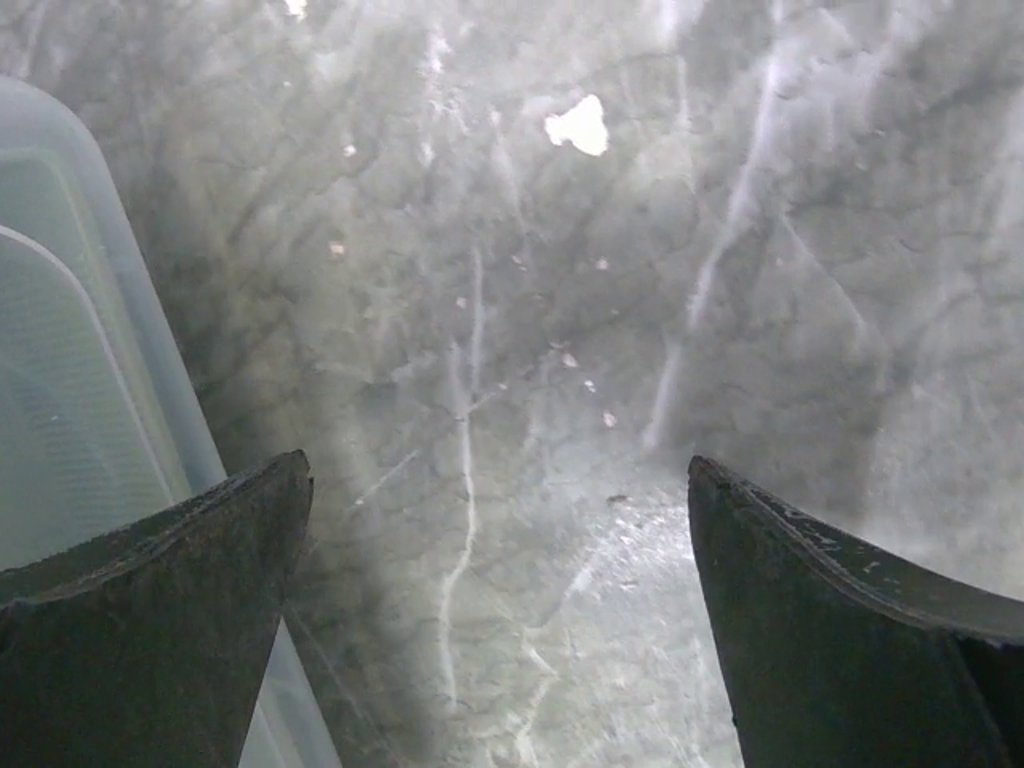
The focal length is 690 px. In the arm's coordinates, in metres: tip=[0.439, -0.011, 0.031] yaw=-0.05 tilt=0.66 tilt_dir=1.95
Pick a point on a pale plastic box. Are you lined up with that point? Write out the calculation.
Pale plastic box: pixel (18, 384)
Going straight down, the gripper lands at: (519, 443)
Error right in the picture ~ -0.131 m
Error up in the picture ~ 0.008 m
Picture right, in the arm's axes = (cos(yaw), sin(yaw)) = (cos(-0.05), sin(-0.05)) = (0.999, -0.050)
Picture up, in the arm's axes = (-sin(yaw), cos(yaw)) = (0.050, 0.999)
Move = error right * picture right + error up * picture up = -0.131 * (0.999, -0.050) + 0.008 * (0.050, 0.999) = (-0.130, 0.015) m
New position = tip + move = (0.439, -0.011) + (-0.130, 0.015) = (0.309, 0.004) m
Distance to move = sqrt((-0.130)**2 + 0.015**2) = 0.131 m
Lined up (within 0.02 m)? 0.131 >= 0.02, so no
